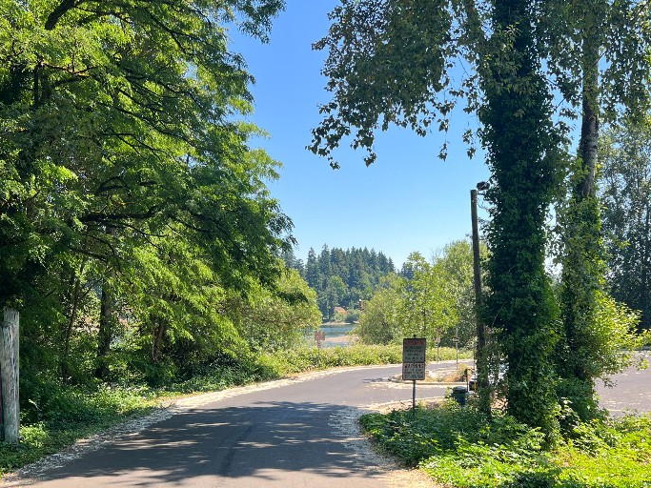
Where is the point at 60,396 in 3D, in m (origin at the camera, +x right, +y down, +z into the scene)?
(-5.81, 3.36, 14.10)

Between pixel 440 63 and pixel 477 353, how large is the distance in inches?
262

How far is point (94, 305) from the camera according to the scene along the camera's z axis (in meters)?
21.4

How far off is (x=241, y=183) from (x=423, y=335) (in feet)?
60.1

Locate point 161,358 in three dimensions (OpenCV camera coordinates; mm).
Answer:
(-6600, 4647, 25682)

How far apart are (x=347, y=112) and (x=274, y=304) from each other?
1651 cm

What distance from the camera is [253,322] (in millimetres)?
29171

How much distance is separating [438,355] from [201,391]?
22.3 meters

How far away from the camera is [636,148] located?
161 ft

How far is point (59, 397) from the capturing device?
14055 mm

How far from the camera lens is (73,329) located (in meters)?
21.0

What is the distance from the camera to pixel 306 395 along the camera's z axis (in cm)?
2259

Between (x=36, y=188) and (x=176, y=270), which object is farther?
(x=176, y=270)

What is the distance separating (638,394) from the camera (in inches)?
853

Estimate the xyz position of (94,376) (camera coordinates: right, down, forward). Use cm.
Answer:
(-782, 453, 2175)

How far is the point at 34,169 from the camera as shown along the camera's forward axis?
11310 mm

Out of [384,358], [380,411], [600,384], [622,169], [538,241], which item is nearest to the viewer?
[538,241]

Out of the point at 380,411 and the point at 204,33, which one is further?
the point at 380,411

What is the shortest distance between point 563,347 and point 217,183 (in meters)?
8.97

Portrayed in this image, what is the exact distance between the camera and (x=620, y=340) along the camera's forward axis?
587 inches

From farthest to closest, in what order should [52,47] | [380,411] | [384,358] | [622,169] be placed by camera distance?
[622,169]
[384,358]
[380,411]
[52,47]

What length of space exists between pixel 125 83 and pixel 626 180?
154ft

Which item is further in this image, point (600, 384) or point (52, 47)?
point (600, 384)
